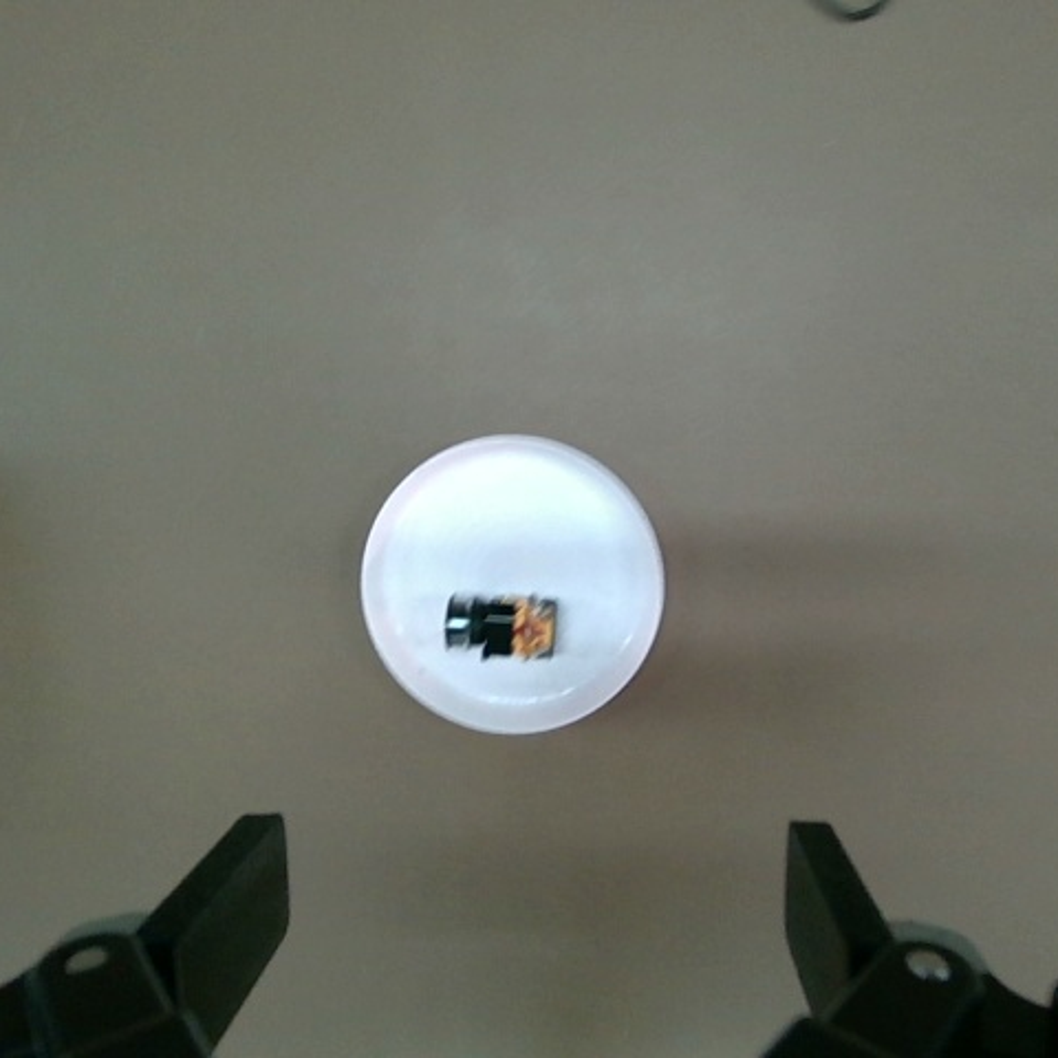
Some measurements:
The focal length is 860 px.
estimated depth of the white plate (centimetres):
52.3
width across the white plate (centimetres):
18.3
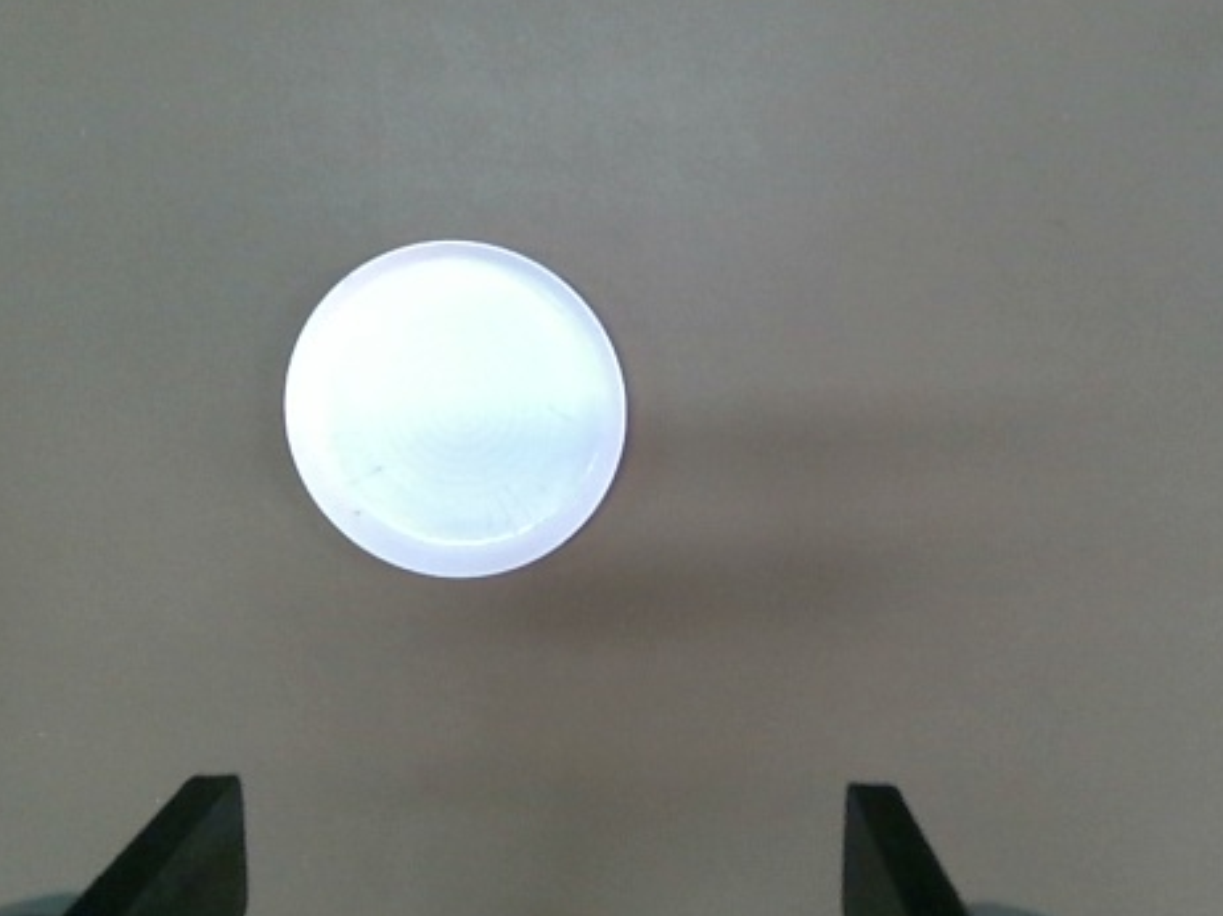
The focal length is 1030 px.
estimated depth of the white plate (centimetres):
55.9
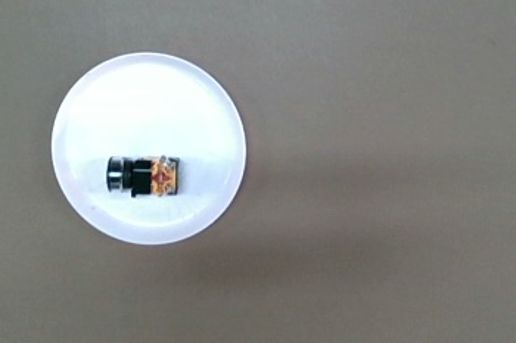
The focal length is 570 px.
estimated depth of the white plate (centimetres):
54.3
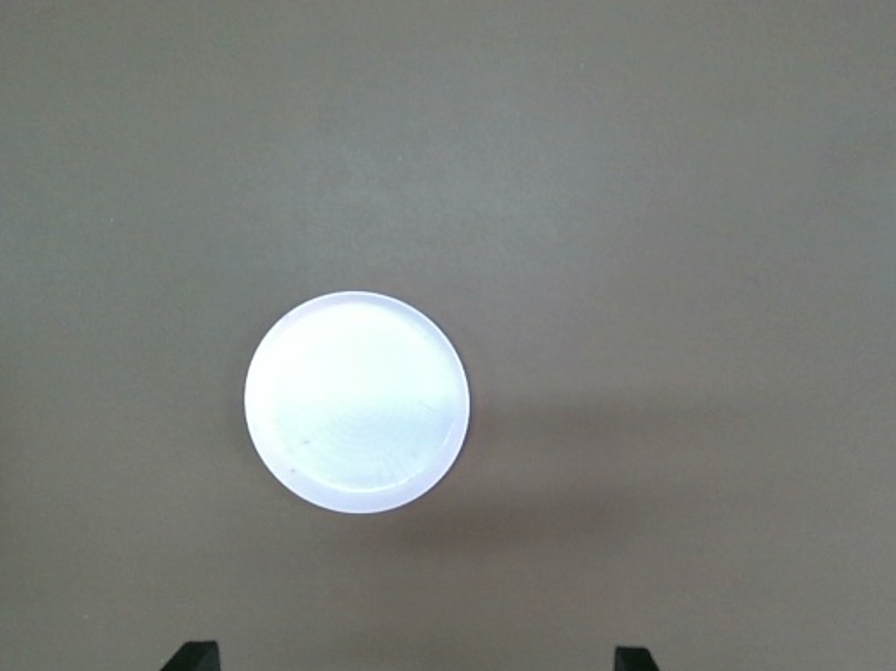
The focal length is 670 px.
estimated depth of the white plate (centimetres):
55.8
